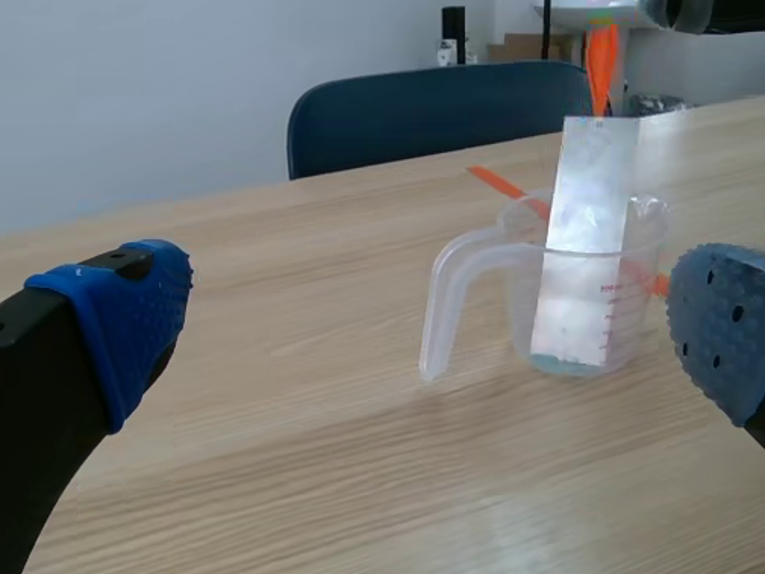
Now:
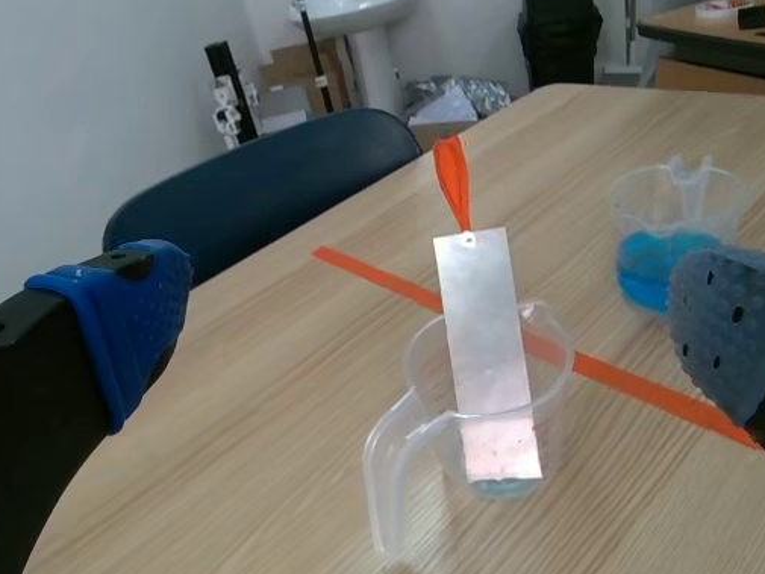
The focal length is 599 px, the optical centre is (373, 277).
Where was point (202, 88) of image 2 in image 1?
[426, 46]
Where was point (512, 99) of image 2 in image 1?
hidden
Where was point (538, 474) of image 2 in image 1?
[600, 365]
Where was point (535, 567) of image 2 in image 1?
[559, 432]
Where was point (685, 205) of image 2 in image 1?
out of view
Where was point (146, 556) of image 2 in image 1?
[232, 321]
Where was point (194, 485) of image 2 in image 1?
[290, 290]
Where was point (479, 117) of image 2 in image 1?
hidden
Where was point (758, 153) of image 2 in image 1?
out of view
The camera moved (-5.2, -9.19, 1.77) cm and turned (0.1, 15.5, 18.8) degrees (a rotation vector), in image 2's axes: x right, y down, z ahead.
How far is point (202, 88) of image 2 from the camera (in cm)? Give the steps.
In image 1: (426, 46)
Lens distortion: small
Without the rotation = (426, 46) rotated by (-0.1, -15.5, -18.8) degrees = (185, 62)
Disparity in y = 62 - 88 = -26 px
Pixels from centre = 62 - 277 = -215 px
Depth = (focal length · move down - pixels from centre · move ahead) / disparity = (599 · (-9.19) - (-215) · 1.77) / (-26) = (-5504.81 - (-380.55)) / (-26) = -5124.26 / (-26) = 197.1 cm
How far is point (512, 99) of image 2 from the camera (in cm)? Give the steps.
In image 1: hidden, so can't triangulate
Estimated depth ≈ 277.1 cm
